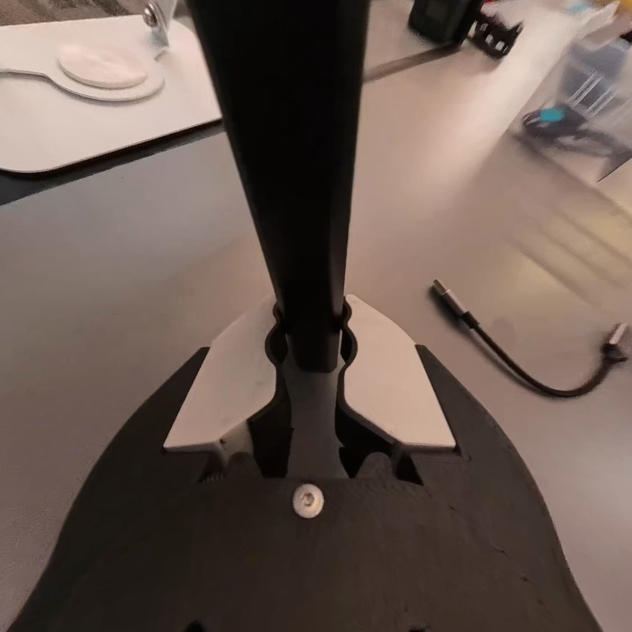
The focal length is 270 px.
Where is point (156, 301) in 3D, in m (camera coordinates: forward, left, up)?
(0.157, 0.095, 0.009)

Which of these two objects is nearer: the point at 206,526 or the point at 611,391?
the point at 206,526

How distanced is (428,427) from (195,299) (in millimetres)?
146

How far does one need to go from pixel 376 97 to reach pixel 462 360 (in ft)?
1.071

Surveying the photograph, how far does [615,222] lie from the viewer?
12.74 inches

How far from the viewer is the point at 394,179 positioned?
261mm

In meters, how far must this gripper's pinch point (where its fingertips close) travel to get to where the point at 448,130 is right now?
0.331

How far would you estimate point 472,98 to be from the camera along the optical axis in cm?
38.4

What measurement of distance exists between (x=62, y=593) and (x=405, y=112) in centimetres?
43.1

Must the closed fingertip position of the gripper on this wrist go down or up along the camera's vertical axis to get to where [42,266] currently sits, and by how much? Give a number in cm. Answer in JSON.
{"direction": "up", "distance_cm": 1.9}

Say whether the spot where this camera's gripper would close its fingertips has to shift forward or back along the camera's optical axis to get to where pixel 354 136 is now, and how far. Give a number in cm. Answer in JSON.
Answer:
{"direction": "back", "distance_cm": 9.5}

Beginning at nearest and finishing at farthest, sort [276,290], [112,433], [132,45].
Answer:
[276,290], [112,433], [132,45]

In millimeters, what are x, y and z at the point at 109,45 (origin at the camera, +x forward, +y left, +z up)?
(231, 180, 235)

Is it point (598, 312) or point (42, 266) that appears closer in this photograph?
point (42, 266)

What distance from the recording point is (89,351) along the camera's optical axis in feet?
0.452

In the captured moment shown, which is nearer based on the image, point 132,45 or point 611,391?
point 611,391

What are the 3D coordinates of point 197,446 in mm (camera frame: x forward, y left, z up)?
(63, 28, -31)

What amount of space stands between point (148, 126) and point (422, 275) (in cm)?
24.8

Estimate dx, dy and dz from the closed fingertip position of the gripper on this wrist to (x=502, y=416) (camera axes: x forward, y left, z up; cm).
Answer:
(3.3, -12.4, -7.6)

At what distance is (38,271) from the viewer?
0.489 feet

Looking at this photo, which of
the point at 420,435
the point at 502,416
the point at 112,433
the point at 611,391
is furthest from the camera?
the point at 611,391

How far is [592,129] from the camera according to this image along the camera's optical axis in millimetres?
317

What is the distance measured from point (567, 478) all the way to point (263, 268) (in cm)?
24.0

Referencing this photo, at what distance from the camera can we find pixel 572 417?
7.45 inches

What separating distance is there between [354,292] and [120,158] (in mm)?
199

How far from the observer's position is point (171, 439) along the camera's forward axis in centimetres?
6.4

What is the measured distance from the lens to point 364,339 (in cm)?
9.6
